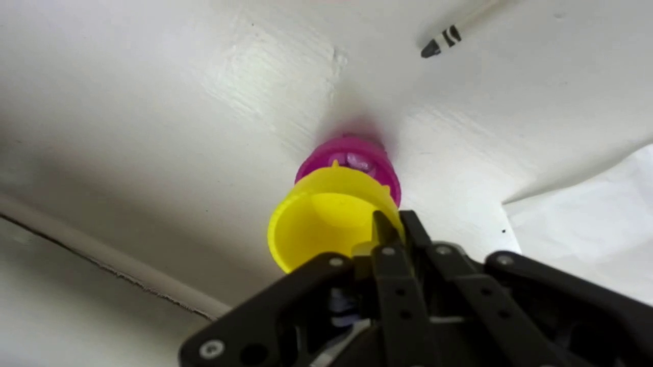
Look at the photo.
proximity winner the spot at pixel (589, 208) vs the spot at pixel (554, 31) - The spot at pixel (554, 31).
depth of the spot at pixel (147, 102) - 22.8 cm.
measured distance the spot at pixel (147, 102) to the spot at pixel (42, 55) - 6.6 cm.
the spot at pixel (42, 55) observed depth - 22.2 cm.
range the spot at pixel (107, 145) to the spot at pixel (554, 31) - 26.7 cm.
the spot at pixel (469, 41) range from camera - 18.3 cm.
